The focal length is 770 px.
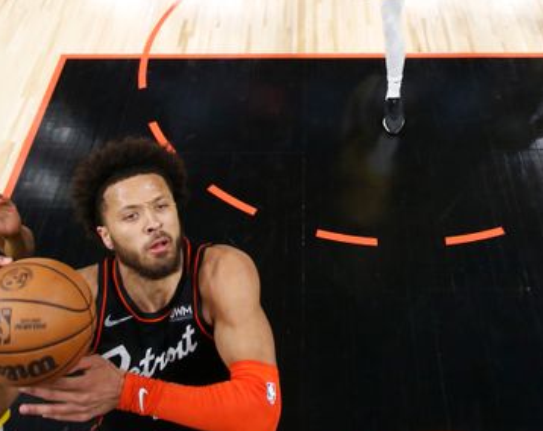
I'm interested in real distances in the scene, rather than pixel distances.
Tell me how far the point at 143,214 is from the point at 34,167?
8.76 ft

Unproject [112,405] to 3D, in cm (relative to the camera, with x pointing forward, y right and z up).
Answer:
(206, -42, -50)

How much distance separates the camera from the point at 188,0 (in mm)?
6182

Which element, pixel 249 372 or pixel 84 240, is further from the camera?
pixel 84 240

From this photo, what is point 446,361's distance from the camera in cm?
397

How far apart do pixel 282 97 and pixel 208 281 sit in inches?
120

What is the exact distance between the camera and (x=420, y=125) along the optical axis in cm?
516

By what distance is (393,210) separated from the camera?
4625mm

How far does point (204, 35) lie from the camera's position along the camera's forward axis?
5.81 metres

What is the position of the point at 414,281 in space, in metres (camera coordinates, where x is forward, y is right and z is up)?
(4.29, 0.73, -0.33)

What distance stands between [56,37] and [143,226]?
3967 mm

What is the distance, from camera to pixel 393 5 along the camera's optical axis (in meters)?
4.76

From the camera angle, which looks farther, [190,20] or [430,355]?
[190,20]

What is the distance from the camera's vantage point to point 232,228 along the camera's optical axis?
14.5 feet

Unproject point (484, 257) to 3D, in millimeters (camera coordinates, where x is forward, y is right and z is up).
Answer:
(4442, 1114, -202)

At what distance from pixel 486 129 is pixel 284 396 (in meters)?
2.39

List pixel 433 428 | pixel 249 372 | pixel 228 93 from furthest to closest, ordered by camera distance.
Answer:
pixel 228 93, pixel 433 428, pixel 249 372

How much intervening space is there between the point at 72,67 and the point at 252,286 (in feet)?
11.7

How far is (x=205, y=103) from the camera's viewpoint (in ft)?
17.1

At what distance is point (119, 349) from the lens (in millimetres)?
2451

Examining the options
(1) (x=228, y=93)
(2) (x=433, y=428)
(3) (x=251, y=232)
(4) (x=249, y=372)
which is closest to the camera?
(4) (x=249, y=372)

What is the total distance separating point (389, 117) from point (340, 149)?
402 millimetres

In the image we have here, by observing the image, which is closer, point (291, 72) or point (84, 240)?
point (84, 240)
